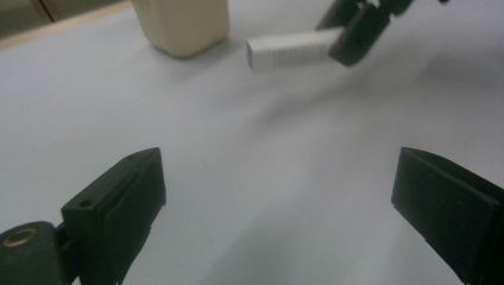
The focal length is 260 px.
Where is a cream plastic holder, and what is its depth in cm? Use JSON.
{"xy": [184, 25], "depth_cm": 24.9}
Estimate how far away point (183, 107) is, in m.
0.231
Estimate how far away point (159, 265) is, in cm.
14.0
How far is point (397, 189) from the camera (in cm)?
9.1
